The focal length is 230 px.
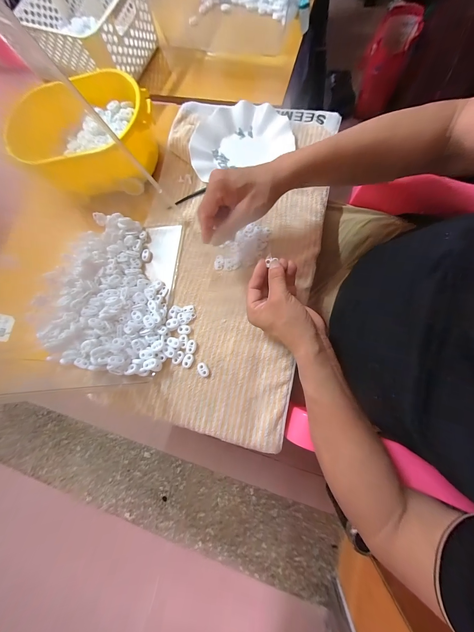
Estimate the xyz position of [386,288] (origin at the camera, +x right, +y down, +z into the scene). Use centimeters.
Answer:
(26.1, -4.8, 39.7)

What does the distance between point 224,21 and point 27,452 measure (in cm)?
150.1

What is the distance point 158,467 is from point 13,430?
0.620 m

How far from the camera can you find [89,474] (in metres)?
0.860

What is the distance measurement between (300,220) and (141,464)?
94.7 centimetres

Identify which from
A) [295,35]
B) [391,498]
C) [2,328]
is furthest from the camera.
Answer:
[295,35]

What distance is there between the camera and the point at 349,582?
581 mm

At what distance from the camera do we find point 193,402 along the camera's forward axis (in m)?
0.357

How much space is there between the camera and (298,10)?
1.603 ft

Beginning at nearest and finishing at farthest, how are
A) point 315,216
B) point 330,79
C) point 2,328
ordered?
point 315,216 → point 2,328 → point 330,79

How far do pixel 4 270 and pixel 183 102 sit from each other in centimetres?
50.3

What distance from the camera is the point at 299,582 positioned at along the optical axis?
2.277ft

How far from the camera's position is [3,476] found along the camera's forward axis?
1.052m

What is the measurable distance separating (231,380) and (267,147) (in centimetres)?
42.8

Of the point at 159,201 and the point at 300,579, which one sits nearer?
the point at 159,201

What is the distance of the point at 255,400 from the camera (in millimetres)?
344

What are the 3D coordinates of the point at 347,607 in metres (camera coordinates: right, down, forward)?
(0.273, 0.721, 0.565)

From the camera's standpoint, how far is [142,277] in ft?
1.290

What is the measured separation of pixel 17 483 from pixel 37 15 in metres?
1.636

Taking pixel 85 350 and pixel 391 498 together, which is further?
pixel 85 350

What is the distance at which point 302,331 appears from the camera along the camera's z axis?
277mm

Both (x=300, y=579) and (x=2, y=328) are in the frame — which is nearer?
(x=2, y=328)

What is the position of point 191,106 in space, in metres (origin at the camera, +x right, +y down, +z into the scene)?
(-0.094, -0.435, 0.472)
